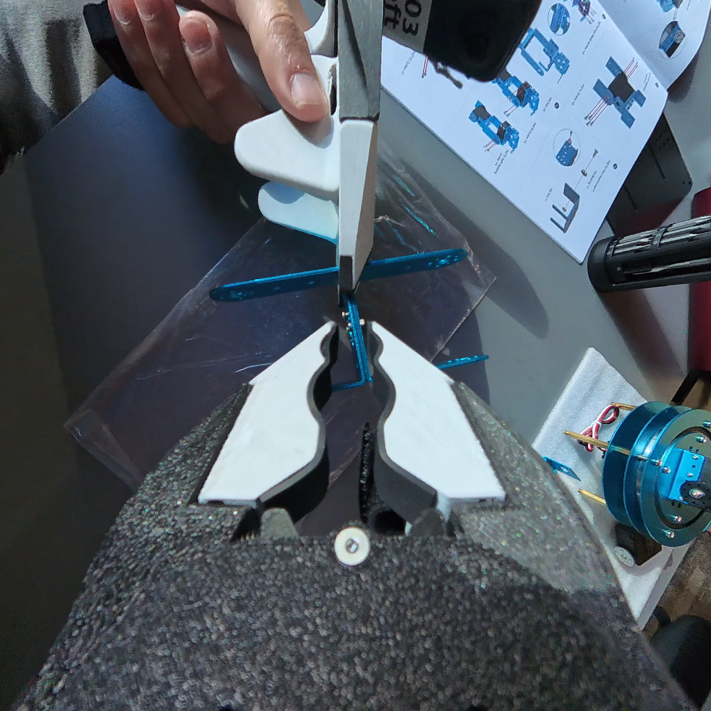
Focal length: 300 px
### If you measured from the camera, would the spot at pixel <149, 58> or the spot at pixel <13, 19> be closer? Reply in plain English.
The nearer one is the spot at pixel <149, 58>.

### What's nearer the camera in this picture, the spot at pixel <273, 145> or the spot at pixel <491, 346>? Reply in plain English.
Should be the spot at pixel <273, 145>.

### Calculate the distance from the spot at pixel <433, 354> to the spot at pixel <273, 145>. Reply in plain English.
Somewhere around 19.3 cm.

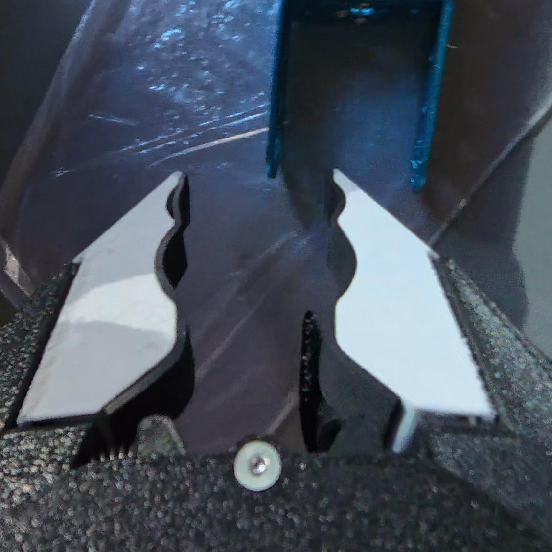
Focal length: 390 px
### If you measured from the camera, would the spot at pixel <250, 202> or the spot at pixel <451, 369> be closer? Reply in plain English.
The nearer one is the spot at pixel <451, 369>.

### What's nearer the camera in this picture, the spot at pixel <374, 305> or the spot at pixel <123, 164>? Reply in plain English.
Should be the spot at pixel <374, 305>.

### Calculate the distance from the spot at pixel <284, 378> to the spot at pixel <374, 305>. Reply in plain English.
Somewhere around 11.3 cm.

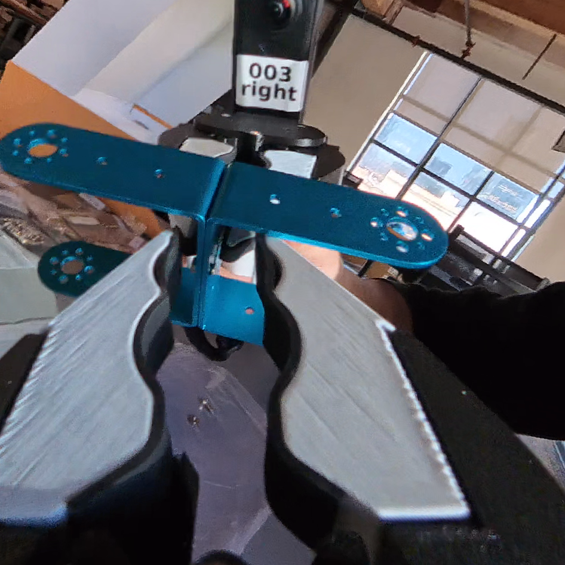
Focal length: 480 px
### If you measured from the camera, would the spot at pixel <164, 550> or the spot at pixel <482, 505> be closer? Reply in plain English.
The nearer one is the spot at pixel <482, 505>.

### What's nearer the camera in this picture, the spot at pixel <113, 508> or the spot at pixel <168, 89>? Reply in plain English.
Should be the spot at pixel <113, 508>.

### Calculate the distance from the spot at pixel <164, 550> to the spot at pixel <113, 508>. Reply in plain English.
Somewhere around 15.1 cm.

